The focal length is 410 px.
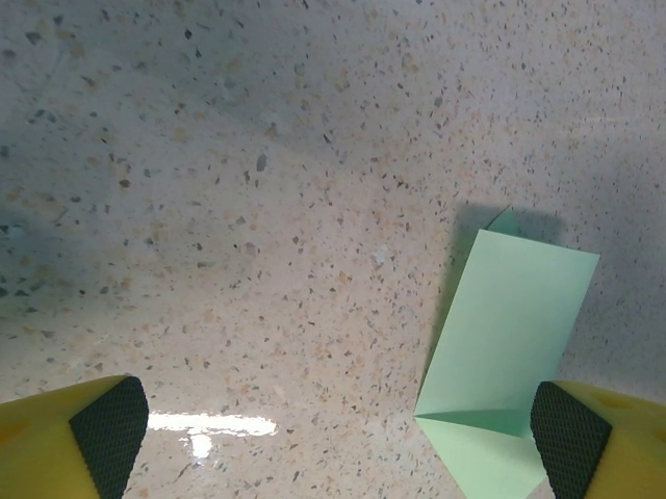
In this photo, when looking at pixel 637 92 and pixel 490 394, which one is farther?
pixel 637 92

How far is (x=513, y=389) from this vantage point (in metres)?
0.209

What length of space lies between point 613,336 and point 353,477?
0.259 metres

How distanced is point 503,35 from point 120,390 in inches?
8.10

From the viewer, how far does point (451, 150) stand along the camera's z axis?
0.592 ft

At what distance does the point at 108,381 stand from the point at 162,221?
1.96 inches

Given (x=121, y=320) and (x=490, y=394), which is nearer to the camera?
(x=121, y=320)

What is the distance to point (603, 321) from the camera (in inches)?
12.04

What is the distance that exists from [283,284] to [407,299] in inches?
2.50

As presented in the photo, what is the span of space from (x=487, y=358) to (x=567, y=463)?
0.129 metres

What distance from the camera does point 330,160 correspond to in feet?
0.481

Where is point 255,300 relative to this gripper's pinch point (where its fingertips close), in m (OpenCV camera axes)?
(-0.028, -0.016, 0.047)

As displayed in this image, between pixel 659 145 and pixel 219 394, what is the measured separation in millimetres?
356

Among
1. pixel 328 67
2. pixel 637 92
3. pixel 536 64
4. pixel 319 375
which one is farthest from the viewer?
pixel 637 92

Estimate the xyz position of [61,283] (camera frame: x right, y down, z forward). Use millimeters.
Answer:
(-73, 9, 107)

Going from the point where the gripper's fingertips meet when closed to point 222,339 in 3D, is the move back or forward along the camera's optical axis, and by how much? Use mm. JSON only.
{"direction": "forward", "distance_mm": 43}

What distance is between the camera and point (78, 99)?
0.335 feet

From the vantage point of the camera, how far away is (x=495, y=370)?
0.674 feet

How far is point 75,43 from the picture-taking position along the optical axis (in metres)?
0.100

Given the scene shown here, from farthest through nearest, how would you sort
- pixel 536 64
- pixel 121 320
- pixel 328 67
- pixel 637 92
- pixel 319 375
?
1. pixel 637 92
2. pixel 536 64
3. pixel 319 375
4. pixel 328 67
5. pixel 121 320

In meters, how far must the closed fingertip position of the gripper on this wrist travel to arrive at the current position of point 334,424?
0.088

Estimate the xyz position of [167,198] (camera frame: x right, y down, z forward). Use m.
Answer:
(-0.049, -0.015, 0.118)

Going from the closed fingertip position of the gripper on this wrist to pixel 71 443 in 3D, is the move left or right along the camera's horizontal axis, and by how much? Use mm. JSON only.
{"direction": "left", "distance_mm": 46}

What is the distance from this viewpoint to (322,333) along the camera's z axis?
6.24 inches

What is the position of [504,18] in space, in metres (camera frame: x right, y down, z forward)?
(0.079, -0.106, 0.185)

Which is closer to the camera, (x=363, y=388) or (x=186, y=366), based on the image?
(x=186, y=366)

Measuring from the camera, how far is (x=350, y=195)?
0.507ft
